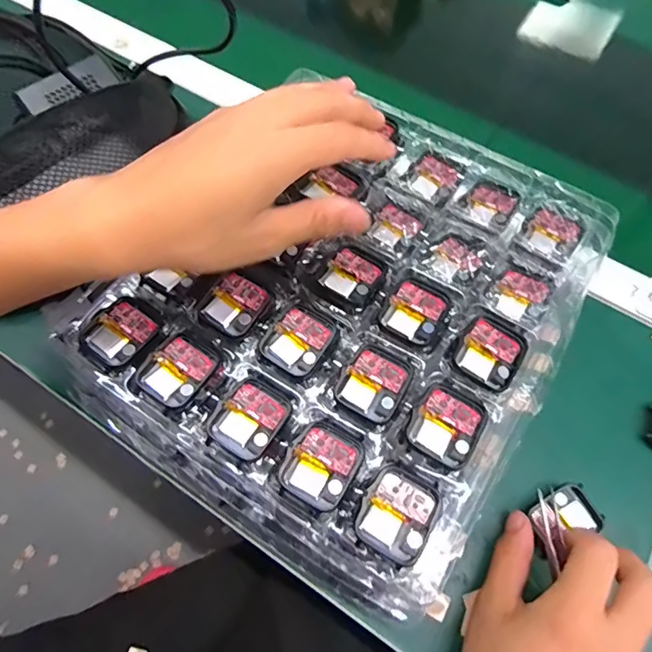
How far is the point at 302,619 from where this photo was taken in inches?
15.14

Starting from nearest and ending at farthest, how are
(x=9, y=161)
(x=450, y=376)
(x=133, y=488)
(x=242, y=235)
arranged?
1. (x=242, y=235)
2. (x=450, y=376)
3. (x=9, y=161)
4. (x=133, y=488)

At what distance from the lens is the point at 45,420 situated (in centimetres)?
105.4

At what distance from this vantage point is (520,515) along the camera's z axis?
0.306 m

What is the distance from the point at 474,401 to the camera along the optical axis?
10.79 inches

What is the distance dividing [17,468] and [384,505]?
103.8cm

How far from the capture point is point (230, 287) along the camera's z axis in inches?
12.14

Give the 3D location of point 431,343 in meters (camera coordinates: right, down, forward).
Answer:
(0.065, 0.011, 0.291)

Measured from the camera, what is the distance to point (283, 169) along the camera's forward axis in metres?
0.238

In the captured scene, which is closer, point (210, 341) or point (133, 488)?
point (210, 341)

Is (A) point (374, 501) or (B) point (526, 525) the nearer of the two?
(A) point (374, 501)

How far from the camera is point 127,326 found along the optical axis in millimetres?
297

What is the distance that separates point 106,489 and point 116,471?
0.131 feet

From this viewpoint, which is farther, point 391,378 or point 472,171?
point 472,171

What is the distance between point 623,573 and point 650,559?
0.213 feet

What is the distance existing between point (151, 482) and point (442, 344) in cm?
89.3

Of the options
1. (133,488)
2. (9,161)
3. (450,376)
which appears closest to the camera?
(450,376)

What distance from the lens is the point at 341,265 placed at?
313 millimetres

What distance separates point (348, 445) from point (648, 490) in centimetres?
22.3

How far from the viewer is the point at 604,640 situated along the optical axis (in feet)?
0.788

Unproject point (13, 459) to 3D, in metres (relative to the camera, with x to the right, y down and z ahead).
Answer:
(-0.661, 0.284, 1.011)

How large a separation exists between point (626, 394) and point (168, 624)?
42.8cm

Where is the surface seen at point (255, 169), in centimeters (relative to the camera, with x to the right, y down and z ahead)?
(-3.4, -7.6, 23.2)
